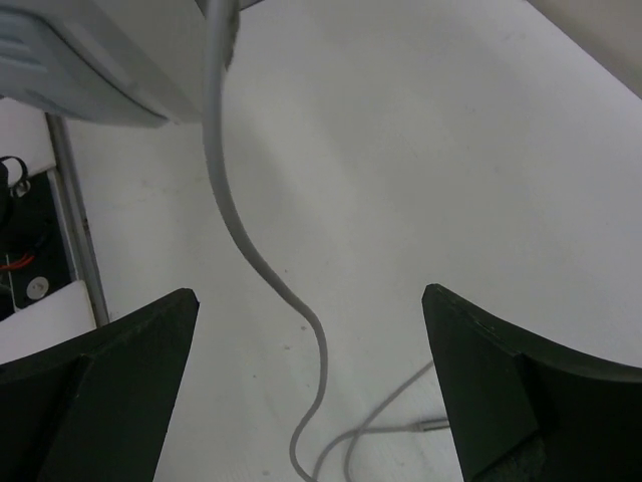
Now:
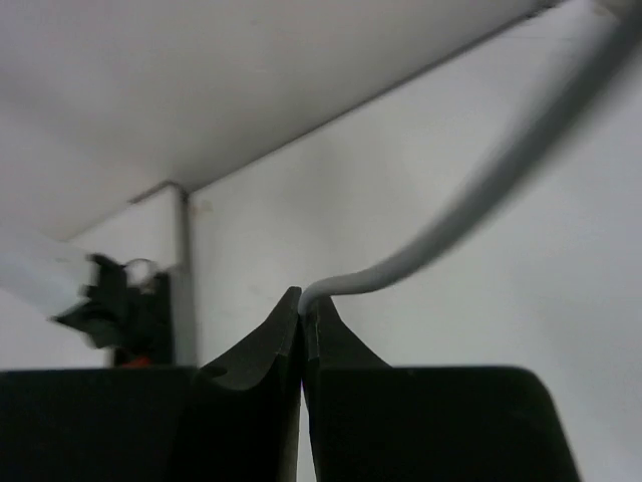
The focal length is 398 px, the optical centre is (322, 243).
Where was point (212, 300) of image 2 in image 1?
[134, 200]
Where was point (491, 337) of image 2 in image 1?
[386, 206]
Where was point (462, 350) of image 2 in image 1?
[364, 218]
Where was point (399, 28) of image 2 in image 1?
out of view
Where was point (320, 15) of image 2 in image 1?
out of view
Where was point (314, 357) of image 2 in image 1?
on the gripper
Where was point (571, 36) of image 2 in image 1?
out of view
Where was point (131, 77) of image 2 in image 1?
out of view
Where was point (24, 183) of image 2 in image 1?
out of view
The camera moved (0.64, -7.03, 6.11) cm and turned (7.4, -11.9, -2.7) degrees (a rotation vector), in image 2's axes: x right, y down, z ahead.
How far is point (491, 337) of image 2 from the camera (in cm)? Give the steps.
In image 1: (386, 206)
Lens distortion: small
With the camera's turn undone = (386, 206) rotated by (-7.4, 11.9, 2.7) degrees = (475, 262)
Disparity in y = 262 − 337 = -75 px
Pixels from centre = 262 − 243 = 19 px
Depth = (focal length × move down − pixels from centre × move ahead) / disparity = (398 × (-7.03) − 19 × 6.11) / (-75) = (-2797.94 − 116.09) / (-75) = -2914.03 / (-75) = 38.9 cm
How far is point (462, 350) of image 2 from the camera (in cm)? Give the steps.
In image 1: (364, 218)
Lens distortion: small
With the camera's turn undone = (364, 218) rotated by (-7.4, 11.9, 2.7) degrees = (451, 274)
Disparity in y = 274 − 350 = -76 px
Pixels from centre = 274 − 243 = 31 px
Depth = (focal length × move down − pixels from centre × move ahead) / disparity = (398 × (-7.03) − 31 × 6.11) / (-76) = (-2797.94 − 189.41) / (-76) = -2987.35 / (-76) = 39.3 cm
